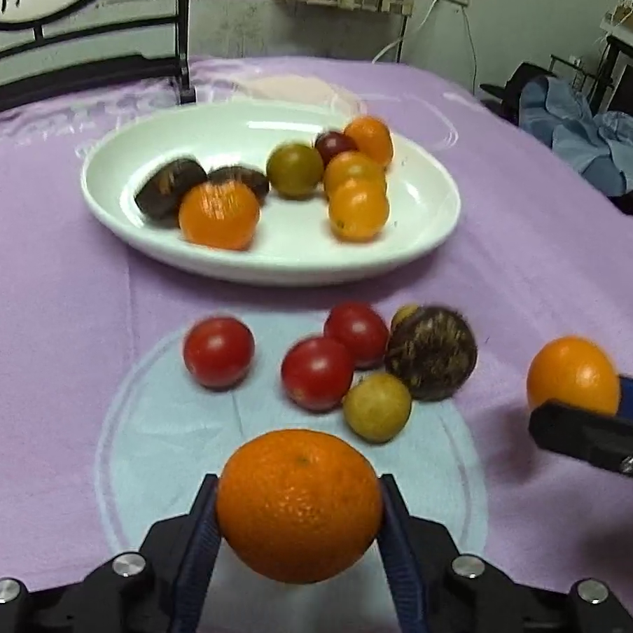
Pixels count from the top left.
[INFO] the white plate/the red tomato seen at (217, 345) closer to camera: red tomato
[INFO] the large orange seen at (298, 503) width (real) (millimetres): 41
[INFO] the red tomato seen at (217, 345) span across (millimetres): 29
